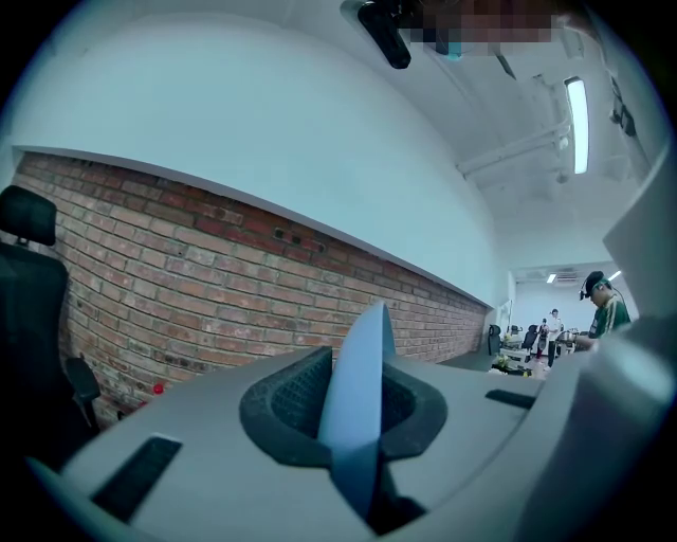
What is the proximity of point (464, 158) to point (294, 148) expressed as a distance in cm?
244.5

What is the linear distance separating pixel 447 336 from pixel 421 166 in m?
1.498

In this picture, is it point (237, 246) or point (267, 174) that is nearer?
point (267, 174)

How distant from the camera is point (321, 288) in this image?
718mm

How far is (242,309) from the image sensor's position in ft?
1.818

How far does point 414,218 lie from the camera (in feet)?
2.765

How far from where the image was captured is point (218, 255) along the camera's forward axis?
52.4 centimetres

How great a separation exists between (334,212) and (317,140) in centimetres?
34.4

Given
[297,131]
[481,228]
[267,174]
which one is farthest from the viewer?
[481,228]

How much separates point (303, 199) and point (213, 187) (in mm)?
333

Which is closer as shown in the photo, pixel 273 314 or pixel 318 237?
pixel 273 314

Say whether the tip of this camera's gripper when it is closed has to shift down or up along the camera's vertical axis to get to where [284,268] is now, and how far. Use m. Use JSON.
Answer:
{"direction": "up", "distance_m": 0.061}

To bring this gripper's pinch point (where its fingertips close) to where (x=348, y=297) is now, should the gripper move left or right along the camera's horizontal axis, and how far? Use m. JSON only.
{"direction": "right", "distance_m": 0.043}

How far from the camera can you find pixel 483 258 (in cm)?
151.9

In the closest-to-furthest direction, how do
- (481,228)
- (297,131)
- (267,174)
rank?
(267,174), (297,131), (481,228)

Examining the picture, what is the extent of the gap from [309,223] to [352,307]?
1.493 feet

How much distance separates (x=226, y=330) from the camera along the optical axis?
519 millimetres

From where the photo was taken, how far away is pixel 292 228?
2.197ft

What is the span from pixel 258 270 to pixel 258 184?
31.9 centimetres

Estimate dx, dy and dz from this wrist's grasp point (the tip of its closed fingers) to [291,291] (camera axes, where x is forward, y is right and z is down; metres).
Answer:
(0.542, -0.204, 0.037)

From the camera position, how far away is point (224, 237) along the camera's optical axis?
1.766 feet

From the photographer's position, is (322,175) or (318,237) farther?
(318,237)

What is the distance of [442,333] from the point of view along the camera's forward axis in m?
1.253

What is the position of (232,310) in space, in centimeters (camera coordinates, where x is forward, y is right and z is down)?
(53.5, -40.3, 15.4)

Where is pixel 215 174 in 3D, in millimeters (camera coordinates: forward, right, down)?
(403, -405, -317)

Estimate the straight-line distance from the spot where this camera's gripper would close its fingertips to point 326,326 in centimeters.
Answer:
64.4

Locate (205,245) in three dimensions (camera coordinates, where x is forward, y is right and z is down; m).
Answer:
(0.502, -0.502, -0.095)
